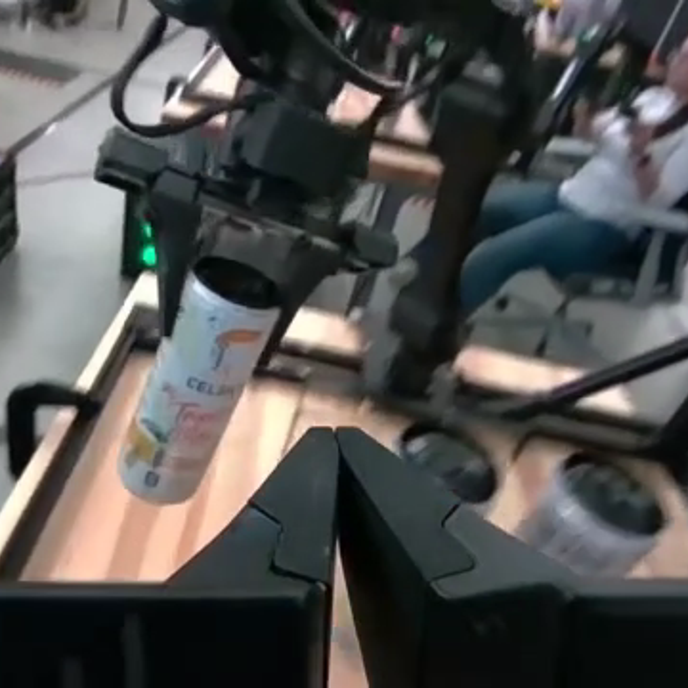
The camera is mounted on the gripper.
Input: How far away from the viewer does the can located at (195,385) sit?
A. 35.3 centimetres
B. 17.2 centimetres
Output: A. 35.3 centimetres
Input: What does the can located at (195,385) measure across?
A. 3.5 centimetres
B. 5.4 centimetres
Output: B. 5.4 centimetres
